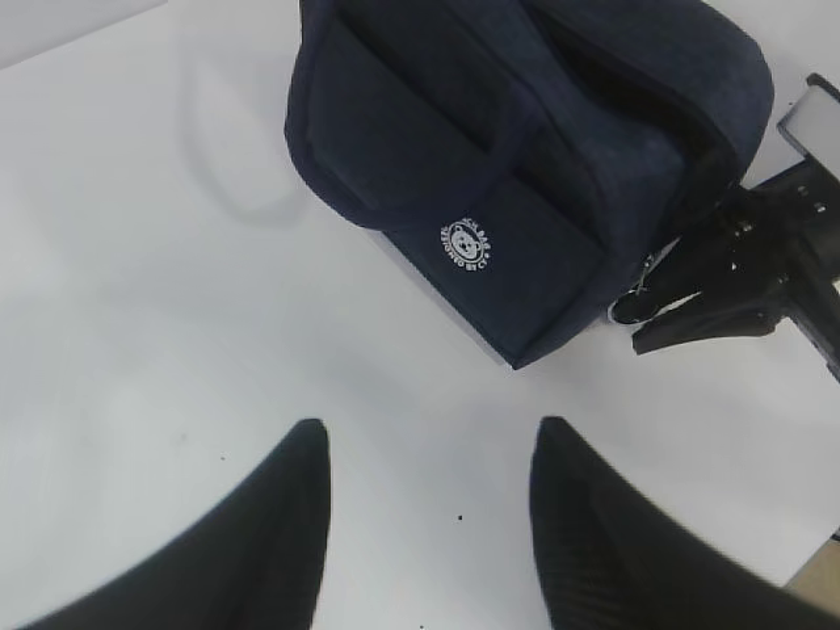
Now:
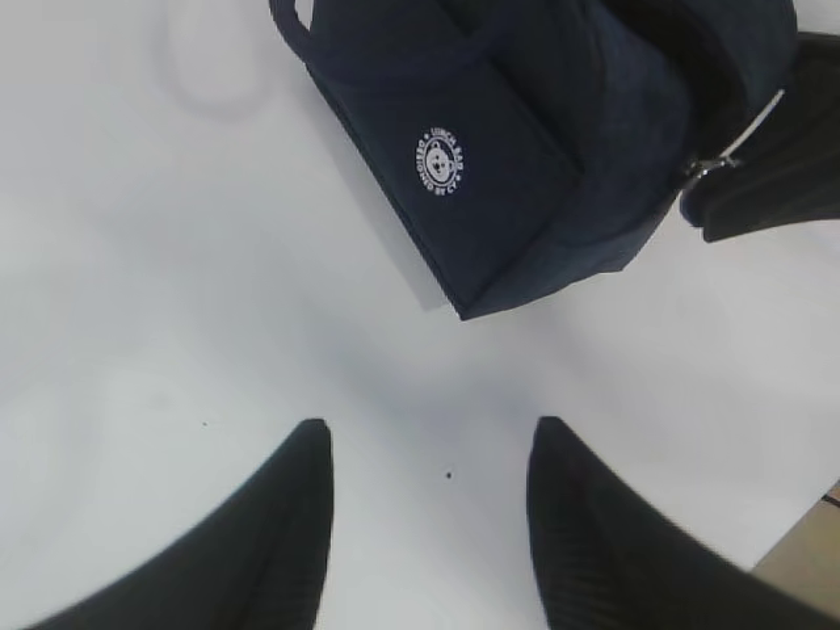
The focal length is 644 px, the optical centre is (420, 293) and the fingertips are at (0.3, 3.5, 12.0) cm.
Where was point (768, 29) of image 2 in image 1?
[748, 94]
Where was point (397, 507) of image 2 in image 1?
[405, 541]
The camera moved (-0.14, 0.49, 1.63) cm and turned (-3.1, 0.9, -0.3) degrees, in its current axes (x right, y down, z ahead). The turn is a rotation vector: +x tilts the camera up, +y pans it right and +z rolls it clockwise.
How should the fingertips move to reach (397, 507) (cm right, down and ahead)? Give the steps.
In image 1: (405, 541)
Lens distortion: small
With the camera's turn undone = (405, 541) rotated by (3.1, -0.9, 0.3) degrees = (394, 502)
Parallax in y = 502 - 507 = -5 px, too small to triangulate
Depth by eye ≈ 34.0 cm
Right of the camera = (x - centre x) * depth / focal length = (397 - 420) * 34.0 / 644 = -1.2 cm
Down from the camera = (y - centre y) * depth / focal length = (507 - 293) * 34.0 / 644 = 11.3 cm
Offset = (right, down, depth) - fingertips = (-1.2, 11.3, 34.0) - (0.3, 3.5, 12.0) = (-1.5, 7.8, 22.0) cm
Between the fingers? no
